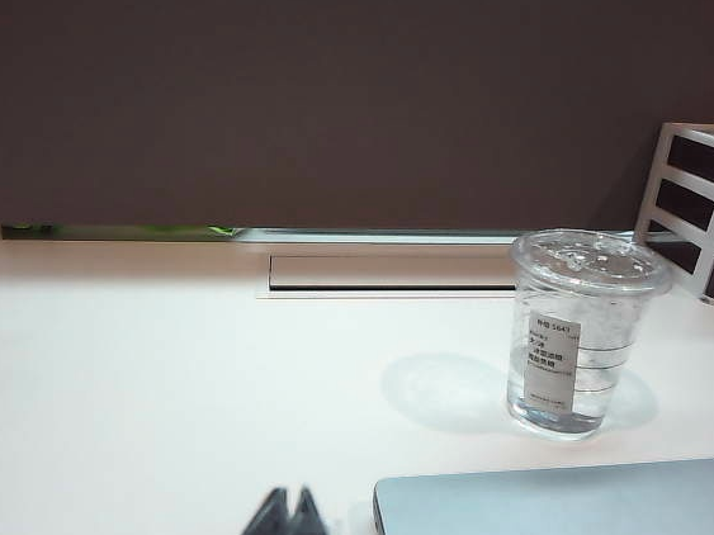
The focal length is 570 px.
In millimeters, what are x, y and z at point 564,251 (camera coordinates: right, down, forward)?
(132, -10, 369)

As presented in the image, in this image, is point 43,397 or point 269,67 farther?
point 269,67

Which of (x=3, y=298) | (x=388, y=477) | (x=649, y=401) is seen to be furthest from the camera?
(x=3, y=298)

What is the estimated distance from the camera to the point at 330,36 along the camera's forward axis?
0.598 m

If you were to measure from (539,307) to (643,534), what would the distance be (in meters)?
0.132

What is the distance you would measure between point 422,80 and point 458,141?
0.264 ft

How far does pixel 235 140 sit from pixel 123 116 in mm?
117

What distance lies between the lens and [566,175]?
2.272 ft

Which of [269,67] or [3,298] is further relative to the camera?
[269,67]

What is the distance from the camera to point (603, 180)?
0.699 m

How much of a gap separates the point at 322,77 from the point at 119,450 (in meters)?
0.424

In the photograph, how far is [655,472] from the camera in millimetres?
333

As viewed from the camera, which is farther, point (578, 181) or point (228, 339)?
point (578, 181)

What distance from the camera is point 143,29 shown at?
1.890 ft

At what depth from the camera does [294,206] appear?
26.53 inches

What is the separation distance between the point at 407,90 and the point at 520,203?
0.647 ft

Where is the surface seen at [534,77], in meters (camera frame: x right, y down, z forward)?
(0.194, -0.207, 0.640)

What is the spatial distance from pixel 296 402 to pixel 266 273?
0.747ft

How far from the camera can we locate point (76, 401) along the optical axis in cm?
39.2

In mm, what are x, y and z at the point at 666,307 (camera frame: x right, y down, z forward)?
(311, 40, 587)

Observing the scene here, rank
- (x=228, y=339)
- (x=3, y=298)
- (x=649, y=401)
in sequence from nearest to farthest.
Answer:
(x=649, y=401), (x=228, y=339), (x=3, y=298)

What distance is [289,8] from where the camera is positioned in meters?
0.583

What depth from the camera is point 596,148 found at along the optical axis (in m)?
0.682
